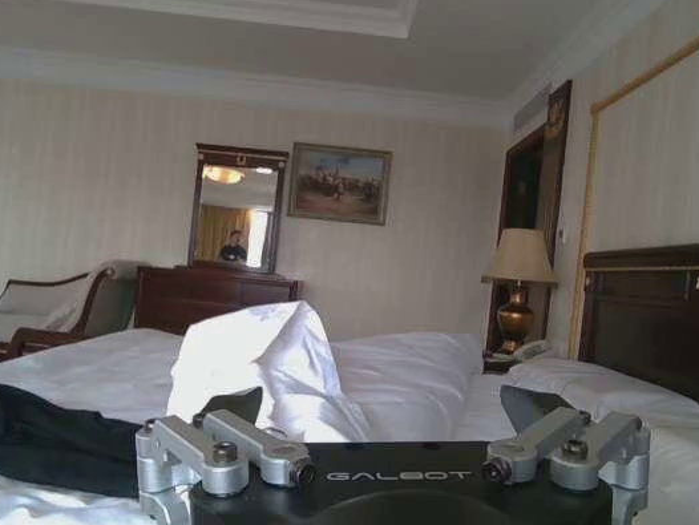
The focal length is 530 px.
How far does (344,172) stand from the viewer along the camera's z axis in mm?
4211

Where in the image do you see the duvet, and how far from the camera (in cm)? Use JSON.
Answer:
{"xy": [261, 356], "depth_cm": 80.5}

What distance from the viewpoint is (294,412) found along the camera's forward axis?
76.5cm

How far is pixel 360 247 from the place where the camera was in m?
4.208

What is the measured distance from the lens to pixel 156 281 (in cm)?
372.5

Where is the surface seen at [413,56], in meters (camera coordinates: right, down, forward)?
(0.434, -1.390, 3.566)

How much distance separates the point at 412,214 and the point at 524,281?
1532mm

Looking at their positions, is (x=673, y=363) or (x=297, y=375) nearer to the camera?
(x=297, y=375)

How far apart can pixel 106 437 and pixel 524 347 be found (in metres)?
2.221

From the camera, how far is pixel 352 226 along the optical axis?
4.210m

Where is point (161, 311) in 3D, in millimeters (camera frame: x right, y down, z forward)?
(-1336, 351, 3720)

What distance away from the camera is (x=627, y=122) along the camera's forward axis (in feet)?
7.870

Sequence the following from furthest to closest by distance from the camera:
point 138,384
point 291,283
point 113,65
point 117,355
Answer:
point 113,65, point 291,283, point 117,355, point 138,384

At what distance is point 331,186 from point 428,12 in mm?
1584

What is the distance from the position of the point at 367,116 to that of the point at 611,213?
2295 mm

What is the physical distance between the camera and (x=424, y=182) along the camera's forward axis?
4224 mm

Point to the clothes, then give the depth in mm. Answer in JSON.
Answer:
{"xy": [35, 436], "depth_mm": 885}

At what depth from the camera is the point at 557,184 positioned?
309.7cm

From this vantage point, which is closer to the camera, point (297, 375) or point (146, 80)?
point (297, 375)
